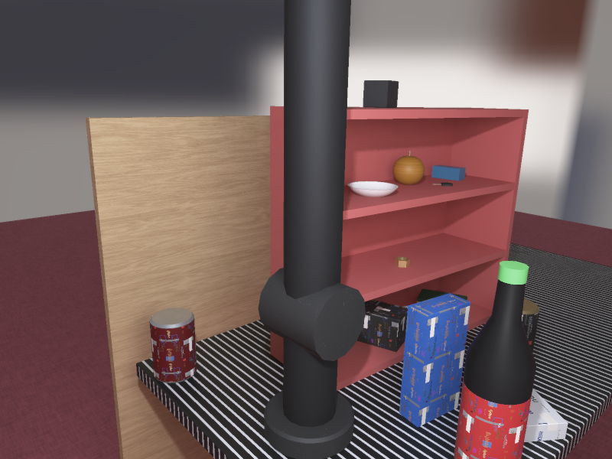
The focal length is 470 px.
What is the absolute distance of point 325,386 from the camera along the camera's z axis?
0.647m

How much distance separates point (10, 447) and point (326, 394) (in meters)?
1.426

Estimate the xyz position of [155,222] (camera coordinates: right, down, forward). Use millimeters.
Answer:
(-297, -13, 939)

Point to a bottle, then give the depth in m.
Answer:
[498,376], 0.522 m

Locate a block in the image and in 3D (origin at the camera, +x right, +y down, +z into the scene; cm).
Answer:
(448, 172), at (30.5, -12.2, 101.5)

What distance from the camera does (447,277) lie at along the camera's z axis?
1.172 m

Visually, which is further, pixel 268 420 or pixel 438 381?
pixel 438 381

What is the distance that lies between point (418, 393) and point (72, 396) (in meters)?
1.592

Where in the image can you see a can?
(173,345)

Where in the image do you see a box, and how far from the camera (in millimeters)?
(433, 357), 694 millimeters

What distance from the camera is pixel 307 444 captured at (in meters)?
0.633

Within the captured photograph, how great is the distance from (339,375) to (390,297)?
0.320 m

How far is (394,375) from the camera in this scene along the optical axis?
846mm

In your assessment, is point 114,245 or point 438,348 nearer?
point 438,348

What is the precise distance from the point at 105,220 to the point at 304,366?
0.480 metres

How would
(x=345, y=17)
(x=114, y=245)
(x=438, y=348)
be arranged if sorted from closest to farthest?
1. (x=345, y=17)
2. (x=438, y=348)
3. (x=114, y=245)

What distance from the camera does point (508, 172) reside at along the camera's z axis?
1005 millimetres

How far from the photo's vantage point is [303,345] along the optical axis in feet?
2.003

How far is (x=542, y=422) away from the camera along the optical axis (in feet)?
2.252

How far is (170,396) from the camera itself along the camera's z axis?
776 mm

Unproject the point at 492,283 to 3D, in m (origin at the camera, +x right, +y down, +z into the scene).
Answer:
(0.422, 0.122, 1.075)
